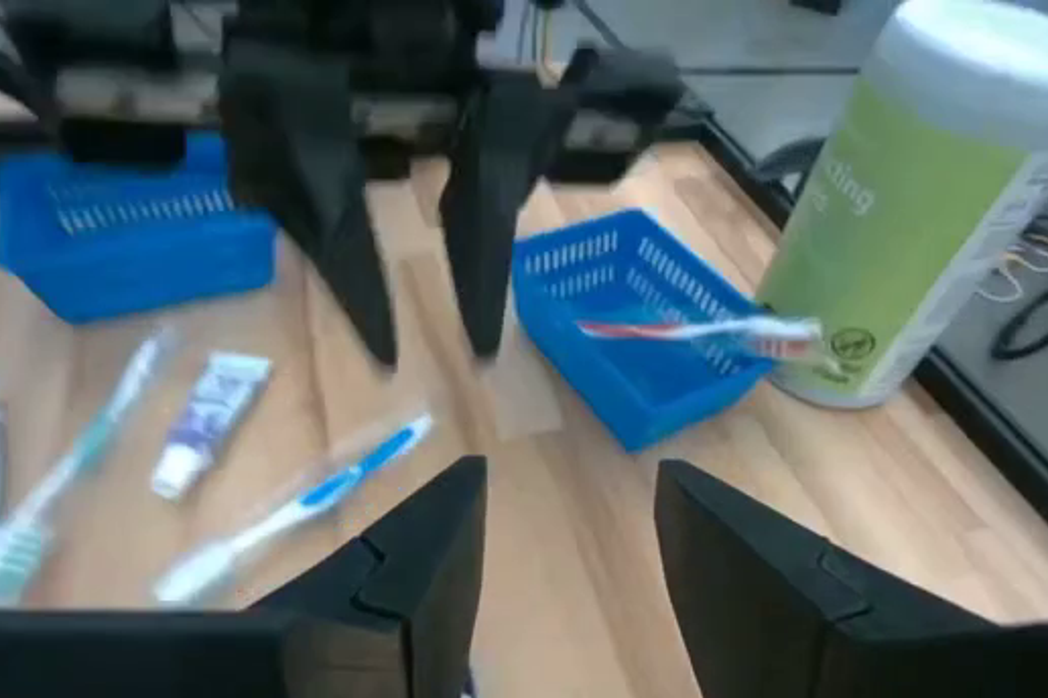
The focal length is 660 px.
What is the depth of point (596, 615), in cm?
31.2
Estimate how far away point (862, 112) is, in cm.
32.5
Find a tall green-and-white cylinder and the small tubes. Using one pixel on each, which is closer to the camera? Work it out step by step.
Tall green-and-white cylinder: pixel (953, 193), depth ≈ 30.6 cm
Small tubes: pixel (210, 423), depth ≈ 34.5 cm
Depths: 30.6 < 34.5
Closer to the camera: tall green-and-white cylinder
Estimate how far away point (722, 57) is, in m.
3.025
